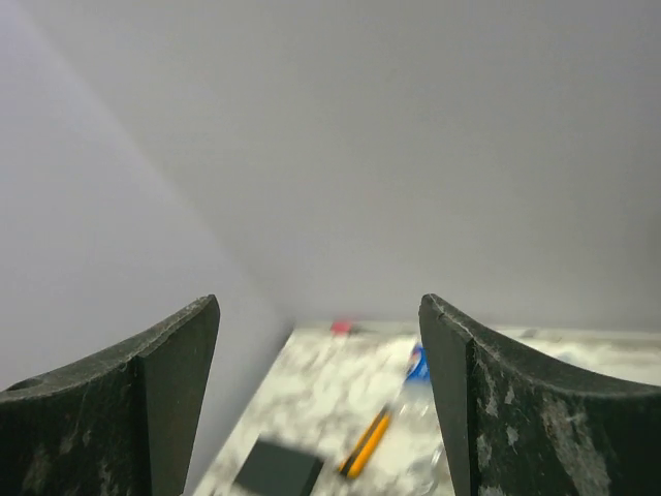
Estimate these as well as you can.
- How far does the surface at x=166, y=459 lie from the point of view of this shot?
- around 10.3 centimeters
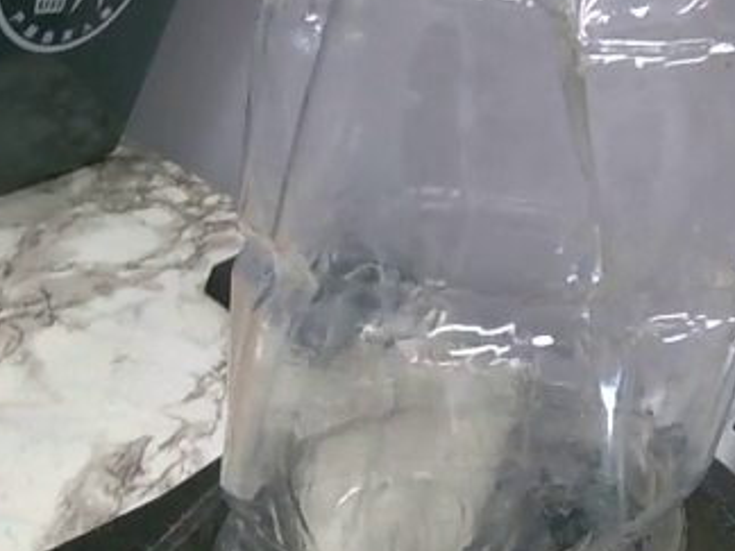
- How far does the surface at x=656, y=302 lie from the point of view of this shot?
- around 10.6 centimeters
